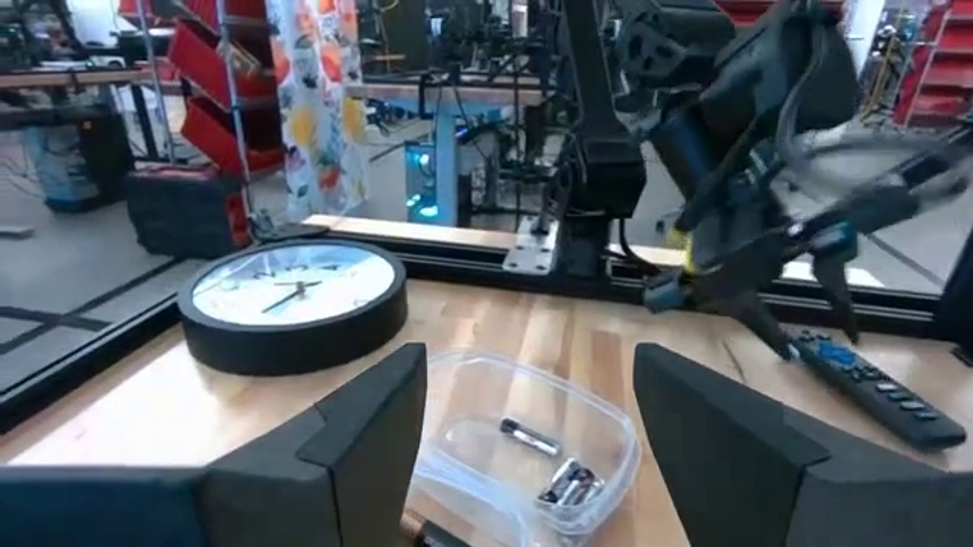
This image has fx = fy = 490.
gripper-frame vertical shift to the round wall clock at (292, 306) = Down: 11.7 centimetres
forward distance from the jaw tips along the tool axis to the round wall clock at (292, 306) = 30.4 centimetres
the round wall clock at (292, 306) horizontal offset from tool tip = Left: 18.6 centimetres
